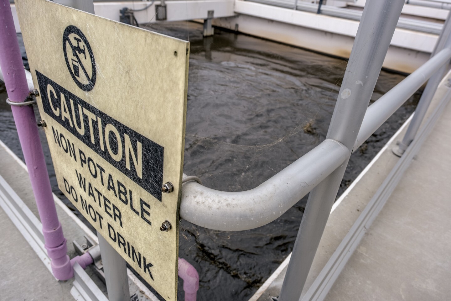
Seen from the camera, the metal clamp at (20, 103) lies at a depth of 641 mm.
